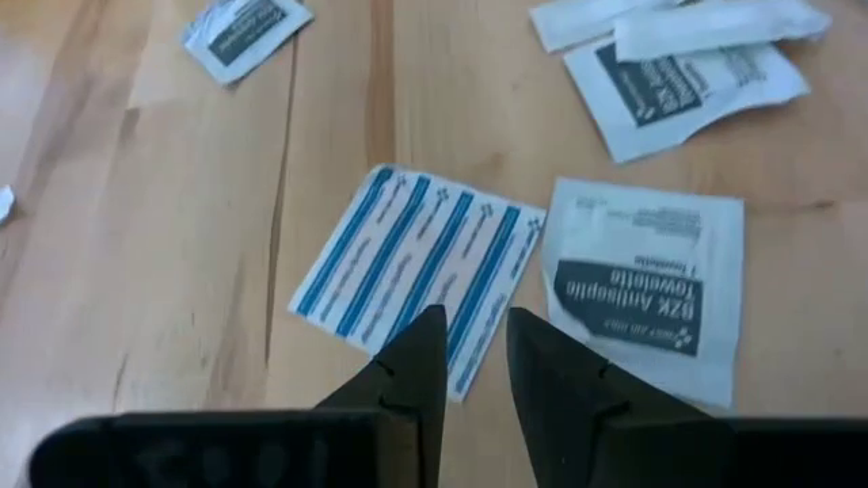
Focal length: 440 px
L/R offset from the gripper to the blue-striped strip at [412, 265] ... left: 18 millimetres
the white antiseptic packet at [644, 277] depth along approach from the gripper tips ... 11 millimetres
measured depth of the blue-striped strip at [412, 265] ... 135 millimetres
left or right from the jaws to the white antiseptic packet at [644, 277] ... right
